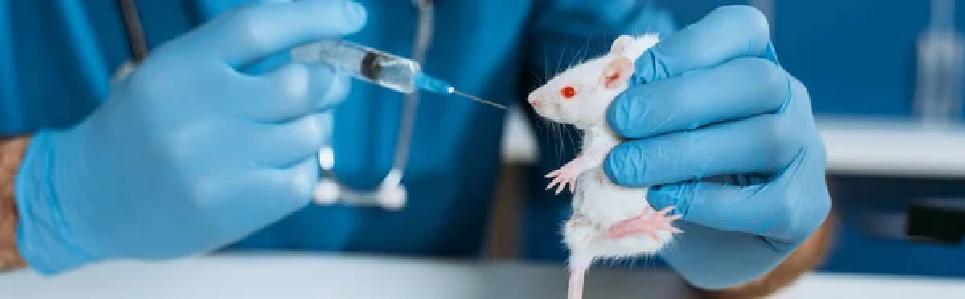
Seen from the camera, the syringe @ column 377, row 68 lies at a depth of 58.7 centimetres.
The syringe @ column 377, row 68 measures 1.3 centimetres across.
